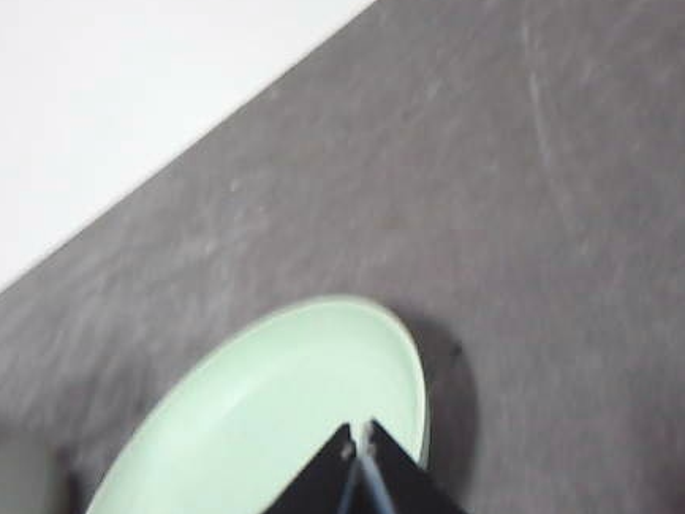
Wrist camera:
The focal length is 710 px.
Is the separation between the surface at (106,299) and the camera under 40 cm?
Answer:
Nope.
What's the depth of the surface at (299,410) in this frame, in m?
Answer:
About 0.333 m from the camera.
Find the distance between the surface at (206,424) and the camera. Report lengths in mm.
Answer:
The depth is 367 mm.
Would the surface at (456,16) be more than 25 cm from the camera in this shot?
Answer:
Yep.
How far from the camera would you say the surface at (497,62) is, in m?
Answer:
About 0.459 m from the camera.
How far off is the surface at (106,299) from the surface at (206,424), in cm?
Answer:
Just about 30.2 cm.
